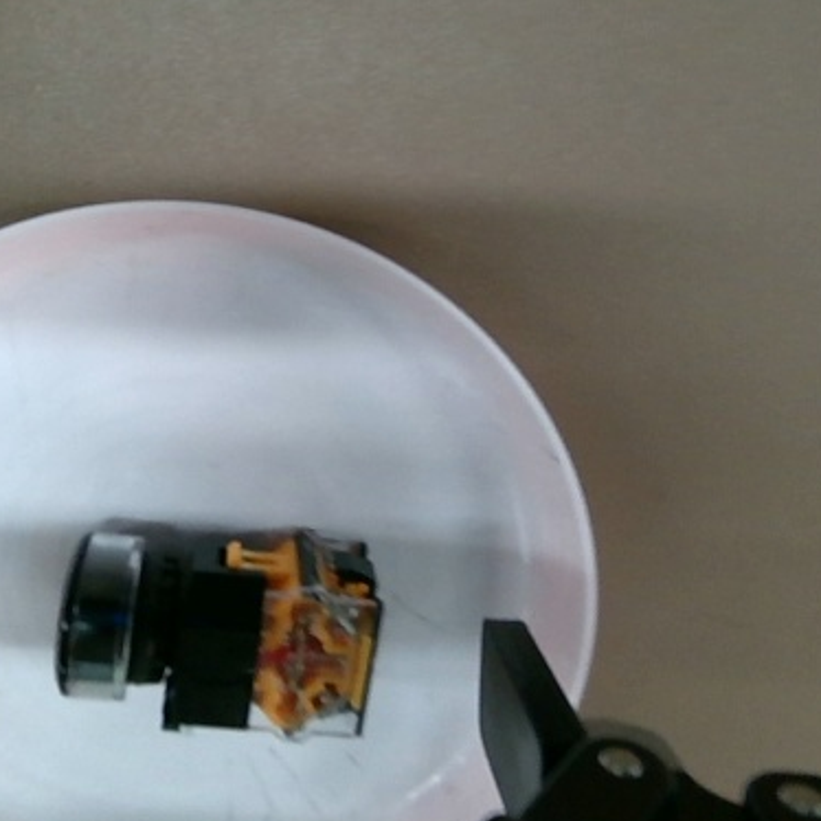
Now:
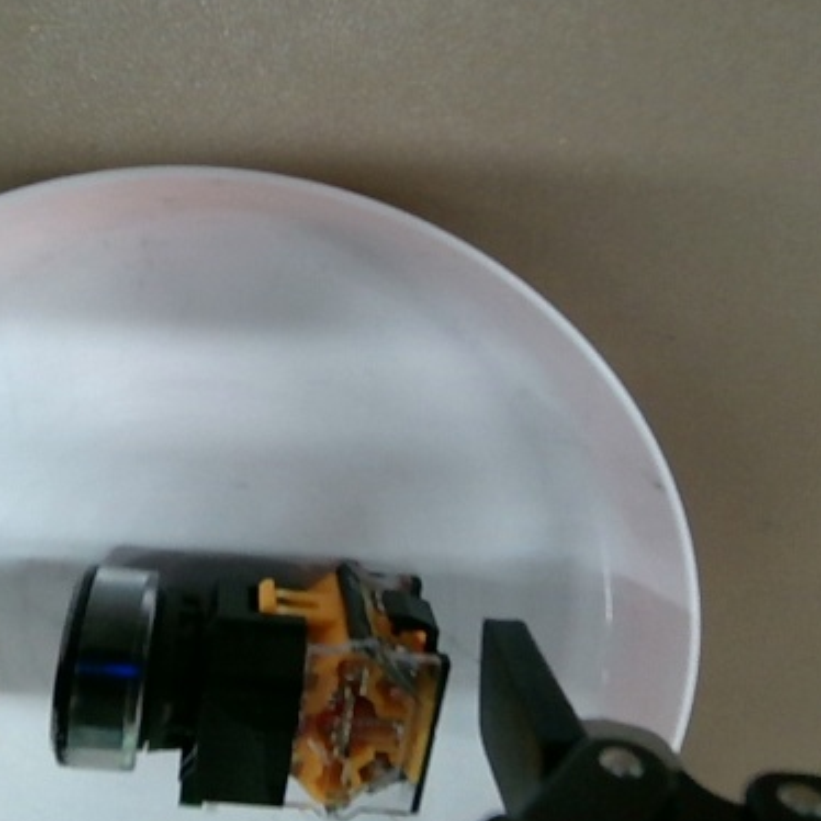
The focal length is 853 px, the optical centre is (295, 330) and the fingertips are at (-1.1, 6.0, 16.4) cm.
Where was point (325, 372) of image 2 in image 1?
[284, 369]
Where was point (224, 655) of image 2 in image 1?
[197, 602]
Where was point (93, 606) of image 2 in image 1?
[88, 565]
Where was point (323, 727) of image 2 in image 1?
[280, 661]
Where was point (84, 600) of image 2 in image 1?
[81, 559]
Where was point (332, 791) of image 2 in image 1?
[289, 717]
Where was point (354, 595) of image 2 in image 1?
[307, 555]
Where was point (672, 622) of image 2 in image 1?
[574, 579]
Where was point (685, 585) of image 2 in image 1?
[582, 546]
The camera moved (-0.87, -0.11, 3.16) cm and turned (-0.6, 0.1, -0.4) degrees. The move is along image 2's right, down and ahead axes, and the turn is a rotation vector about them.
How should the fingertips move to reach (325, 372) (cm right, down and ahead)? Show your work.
In image 1: (284, 369)
Lens distortion: small
Corrected for the turn = (284, 369) rotated by (0.6, -0.1, 0.4) degrees = (282, 360)
Disparity in x = 282 − 325 = -43 px
Pixels from centre = 282 − 295 = -13 px
Depth = (focal length × move right − pixels from centre × move ahead) / disparity = (853 × (-0.87) − (-13) × 3.16) / (-43) = (-742.11 − (-41.08)) / (-43) = -701.03 / (-43) = 16.3 cm
Right of the camera = (x − centre x) × depth / focal length = (325 − 295) × 16.3 / 853 = 0.6 cm
Down from the camera = (y − centre y) × depth / focal length = (372 − 330) × 16.3 / 853 = 0.8 cm
From the fingertips = (right, down, depth) − fingertips = (0.6, 0.8, 16.3) − (-1.1, 6.0, 16.4) = (1.7, -5.2, -0.1) cm
Would the fingertips close on that exact spot? no
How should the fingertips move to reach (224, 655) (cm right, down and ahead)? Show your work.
In image 1: (197, 602)
Lens distortion: small
Corrected for the turn = (197, 602) rotated by (0.6, -0.1, 0.4) degrees = (194, 592)
Disparity in y = 592 − 655 = -63 px
Pixels from centre = 592 − 330 = 262 px
Depth = (focal length × move down − pixels from centre × move ahead) / disparity = (853 × (-0.11) − 262 × 3.16) / (-63) = (-93.83 − 827.92) / (-63) = -921.75 / (-63) = 14.6 cm
Right of the camera = (x − centre x) × depth / focal length = (224 − 295) × 14.6 / 853 = -1.2 cm
Down from the camera = (y − centre y) × depth / focal length = (655 − 330) × 14.6 / 853 = 5.6 cm
From the fingertips = (right, down, depth) − fingertips = (-1.2, 5.6, 14.6) − (-1.1, 6.0, 16.4) = (-0.1, -0.4, -1.8) cm
Would the fingertips close on that exact spot? yes
